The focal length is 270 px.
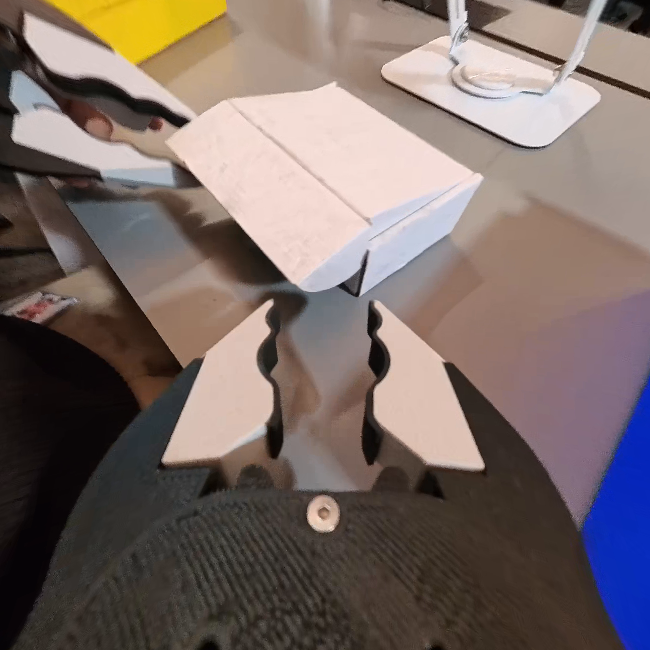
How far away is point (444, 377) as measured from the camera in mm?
85

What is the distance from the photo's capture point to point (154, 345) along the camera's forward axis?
11.38 inches

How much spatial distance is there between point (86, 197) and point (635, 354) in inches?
17.87

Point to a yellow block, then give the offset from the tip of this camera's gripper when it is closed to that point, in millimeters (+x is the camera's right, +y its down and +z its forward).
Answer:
[147,24], offset (-223, -363, 190)

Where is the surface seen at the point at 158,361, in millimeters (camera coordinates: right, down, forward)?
(-172, 38, 282)

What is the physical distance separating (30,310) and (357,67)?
18.92 inches

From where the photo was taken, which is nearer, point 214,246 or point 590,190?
point 214,246

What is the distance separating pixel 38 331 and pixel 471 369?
1.148ft

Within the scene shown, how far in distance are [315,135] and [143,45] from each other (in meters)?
0.364

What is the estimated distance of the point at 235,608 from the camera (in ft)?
0.130

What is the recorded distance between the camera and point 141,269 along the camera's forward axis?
0.215 metres

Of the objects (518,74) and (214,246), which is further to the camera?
(518,74)

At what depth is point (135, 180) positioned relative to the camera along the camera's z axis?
0.188 m

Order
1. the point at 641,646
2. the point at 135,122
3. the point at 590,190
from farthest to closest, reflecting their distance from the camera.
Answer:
the point at 590,190 → the point at 135,122 → the point at 641,646

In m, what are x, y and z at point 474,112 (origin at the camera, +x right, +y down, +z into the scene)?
(0.168, -0.239, 0.307)

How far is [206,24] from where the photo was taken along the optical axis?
411 mm

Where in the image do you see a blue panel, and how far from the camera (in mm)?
(619, 492), 141 mm

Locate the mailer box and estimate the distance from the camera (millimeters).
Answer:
(316, 182), 155 millimeters

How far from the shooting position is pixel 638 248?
0.740 feet

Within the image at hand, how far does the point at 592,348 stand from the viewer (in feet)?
0.612
